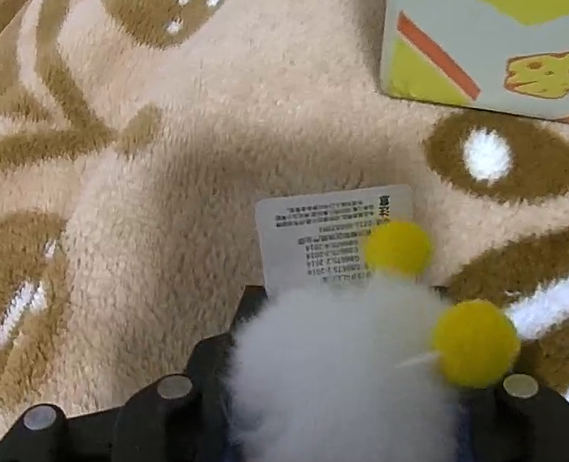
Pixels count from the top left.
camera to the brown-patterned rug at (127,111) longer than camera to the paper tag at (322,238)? Yes
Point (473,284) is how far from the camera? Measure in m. Estimated at 0.132 meters.
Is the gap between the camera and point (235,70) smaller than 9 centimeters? No
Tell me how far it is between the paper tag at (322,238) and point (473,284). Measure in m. It comes to 0.053 meters.
